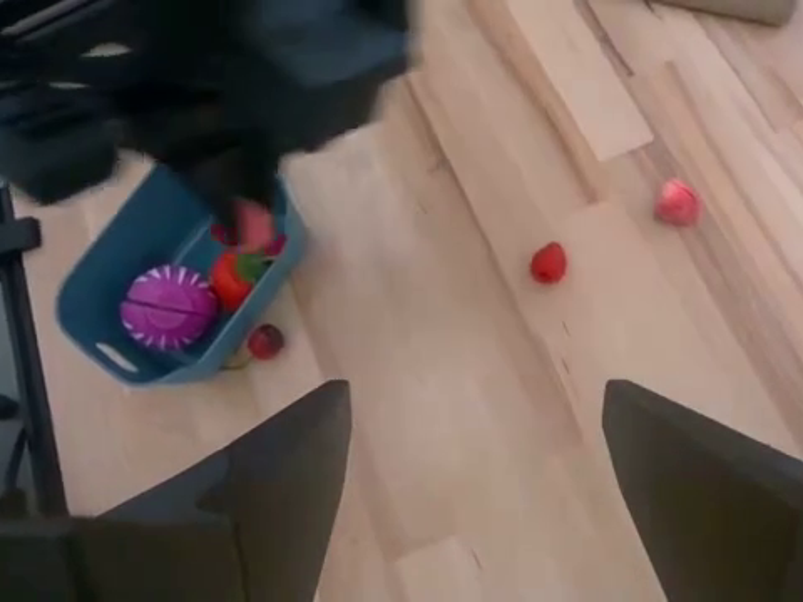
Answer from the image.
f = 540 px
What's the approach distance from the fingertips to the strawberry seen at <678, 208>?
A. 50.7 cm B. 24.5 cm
B. 24.5 cm
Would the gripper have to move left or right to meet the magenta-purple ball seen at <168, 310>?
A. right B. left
B. left
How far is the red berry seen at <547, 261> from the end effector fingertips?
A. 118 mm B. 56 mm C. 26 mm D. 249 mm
D. 249 mm
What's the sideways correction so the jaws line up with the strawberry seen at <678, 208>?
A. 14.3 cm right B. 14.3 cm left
A. 14.3 cm right
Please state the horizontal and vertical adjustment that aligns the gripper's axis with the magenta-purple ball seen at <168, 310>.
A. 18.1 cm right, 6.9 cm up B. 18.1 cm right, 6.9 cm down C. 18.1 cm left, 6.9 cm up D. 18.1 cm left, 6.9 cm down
D. 18.1 cm left, 6.9 cm down
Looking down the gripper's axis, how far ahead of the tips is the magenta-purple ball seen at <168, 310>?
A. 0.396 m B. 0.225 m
B. 0.225 m
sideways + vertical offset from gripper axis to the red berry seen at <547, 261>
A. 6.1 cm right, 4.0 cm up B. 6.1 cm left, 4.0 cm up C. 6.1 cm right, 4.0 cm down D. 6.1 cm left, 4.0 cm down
C. 6.1 cm right, 4.0 cm down
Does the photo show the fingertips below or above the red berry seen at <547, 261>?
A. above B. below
B. below
